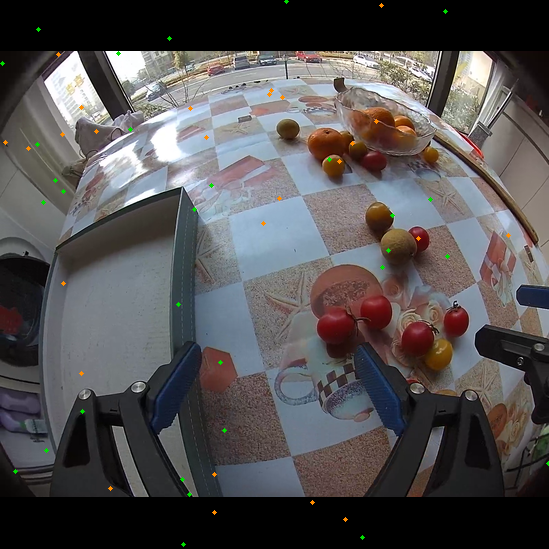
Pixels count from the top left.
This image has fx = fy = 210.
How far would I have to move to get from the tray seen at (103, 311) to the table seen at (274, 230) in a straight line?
roughly 17.8 cm
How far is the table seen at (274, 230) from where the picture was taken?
roughly 16.4 cm
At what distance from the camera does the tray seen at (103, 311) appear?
roughly 15.0 cm
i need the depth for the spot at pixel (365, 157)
roughly 17.2 cm
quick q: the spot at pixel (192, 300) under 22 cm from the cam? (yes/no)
yes
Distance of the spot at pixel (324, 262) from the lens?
roughly 15.0 cm
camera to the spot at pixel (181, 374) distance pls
roughly 8.4 cm
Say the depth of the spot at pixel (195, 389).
roughly 11.7 cm
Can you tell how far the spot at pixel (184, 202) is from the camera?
roughly 14.4 cm
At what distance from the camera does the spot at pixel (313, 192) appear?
roughly 17.4 cm
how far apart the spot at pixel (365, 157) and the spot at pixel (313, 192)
roughly 7.4 cm
